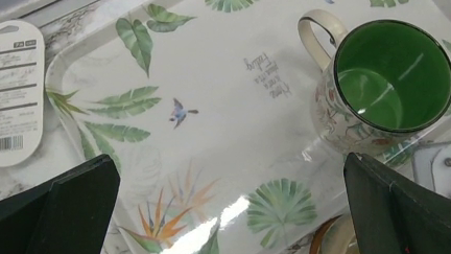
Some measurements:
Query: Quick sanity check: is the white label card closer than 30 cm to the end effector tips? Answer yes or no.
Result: No
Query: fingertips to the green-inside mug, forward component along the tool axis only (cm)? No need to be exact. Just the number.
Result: 22
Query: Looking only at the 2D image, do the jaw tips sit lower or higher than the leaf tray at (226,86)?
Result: Lower
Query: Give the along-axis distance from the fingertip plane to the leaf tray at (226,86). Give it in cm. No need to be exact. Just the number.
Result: 23
